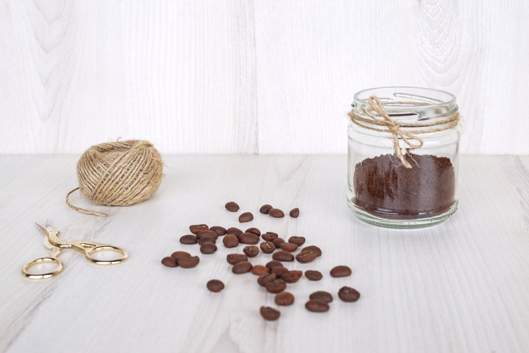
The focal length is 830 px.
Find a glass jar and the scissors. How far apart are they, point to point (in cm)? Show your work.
Glass jar: at (403, 156), depth ≈ 48.5 cm
Scissors: at (73, 244), depth ≈ 48.7 cm
Offset in the image plane ≈ 20.0 cm
Depth offset = 48.7 - 48.5 = 0.2 cm
Straight-line distance = √(offset in the image plane² + depth offset²) = √(20.0² + 0.2²) = 20.0 cm
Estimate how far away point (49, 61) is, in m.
0.666
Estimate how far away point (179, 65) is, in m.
0.664
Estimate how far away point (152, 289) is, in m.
0.443
